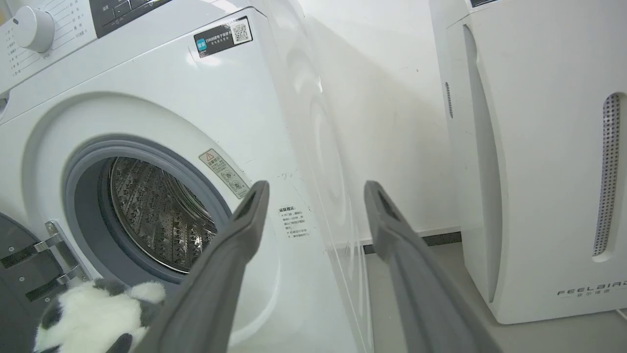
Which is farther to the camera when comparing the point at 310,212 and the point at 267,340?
the point at 267,340

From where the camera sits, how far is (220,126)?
0.29 meters

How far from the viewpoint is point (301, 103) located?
1.251 ft

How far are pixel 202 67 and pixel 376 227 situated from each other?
27.5 cm

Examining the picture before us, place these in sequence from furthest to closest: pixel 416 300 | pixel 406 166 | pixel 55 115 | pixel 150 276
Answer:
pixel 406 166, pixel 150 276, pixel 55 115, pixel 416 300

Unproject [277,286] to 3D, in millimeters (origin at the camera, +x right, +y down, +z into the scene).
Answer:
(-53, 171, 366)

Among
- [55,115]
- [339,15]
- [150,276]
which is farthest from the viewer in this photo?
[339,15]

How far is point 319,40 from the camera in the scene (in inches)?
28.06

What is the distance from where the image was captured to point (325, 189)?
16.19 inches

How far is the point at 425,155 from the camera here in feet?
2.50

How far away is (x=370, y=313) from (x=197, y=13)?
75.9cm

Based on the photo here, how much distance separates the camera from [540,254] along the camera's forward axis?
44.7 cm

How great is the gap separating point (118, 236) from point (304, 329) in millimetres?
439

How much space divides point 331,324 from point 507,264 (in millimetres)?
378

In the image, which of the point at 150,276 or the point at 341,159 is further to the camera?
the point at 341,159

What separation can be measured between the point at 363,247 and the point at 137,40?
862 millimetres

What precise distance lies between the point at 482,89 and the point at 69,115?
2.135ft

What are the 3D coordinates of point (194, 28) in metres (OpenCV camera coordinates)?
(-0.130, -0.161, 0.260)

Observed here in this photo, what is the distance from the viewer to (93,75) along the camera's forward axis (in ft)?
0.97

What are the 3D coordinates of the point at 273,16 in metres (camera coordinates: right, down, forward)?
(-0.050, -0.206, 0.309)

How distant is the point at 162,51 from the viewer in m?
0.27

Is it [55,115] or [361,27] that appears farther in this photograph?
[361,27]

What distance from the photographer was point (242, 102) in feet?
0.91
